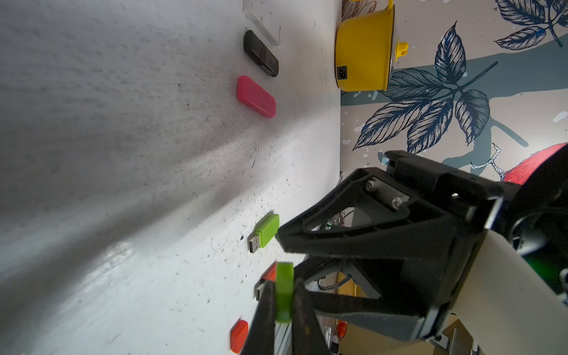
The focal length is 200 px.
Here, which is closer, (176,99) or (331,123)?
(176,99)

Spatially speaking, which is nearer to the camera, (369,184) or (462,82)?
(369,184)

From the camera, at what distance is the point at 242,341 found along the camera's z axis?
0.185 meters

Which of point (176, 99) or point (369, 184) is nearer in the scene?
point (176, 99)

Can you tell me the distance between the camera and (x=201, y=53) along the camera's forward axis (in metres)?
0.127

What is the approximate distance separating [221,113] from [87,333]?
0.128 meters

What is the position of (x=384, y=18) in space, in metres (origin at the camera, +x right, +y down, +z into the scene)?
(0.212, -0.315, 0.427)

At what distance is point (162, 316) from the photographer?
0.388ft

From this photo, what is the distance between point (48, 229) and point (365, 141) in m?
0.710

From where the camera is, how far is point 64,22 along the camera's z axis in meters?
0.071

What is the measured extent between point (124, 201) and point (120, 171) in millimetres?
13

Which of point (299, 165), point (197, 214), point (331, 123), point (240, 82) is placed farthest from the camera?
point (331, 123)

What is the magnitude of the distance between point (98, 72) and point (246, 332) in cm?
20.8

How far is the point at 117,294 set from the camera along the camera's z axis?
9.5 centimetres

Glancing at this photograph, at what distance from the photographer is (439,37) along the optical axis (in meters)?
0.510

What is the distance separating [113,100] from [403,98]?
0.679 meters

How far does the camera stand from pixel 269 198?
0.228 meters

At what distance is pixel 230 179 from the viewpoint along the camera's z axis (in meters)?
0.164

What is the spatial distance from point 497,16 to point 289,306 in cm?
72.0

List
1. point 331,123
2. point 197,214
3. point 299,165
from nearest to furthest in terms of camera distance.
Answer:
point 197,214 → point 299,165 → point 331,123

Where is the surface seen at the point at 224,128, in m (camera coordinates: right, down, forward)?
(-0.045, -0.035, 0.153)

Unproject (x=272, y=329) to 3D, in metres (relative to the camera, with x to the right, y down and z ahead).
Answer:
(-0.004, 0.047, 0.068)

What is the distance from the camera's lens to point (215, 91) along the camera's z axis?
0.142 m
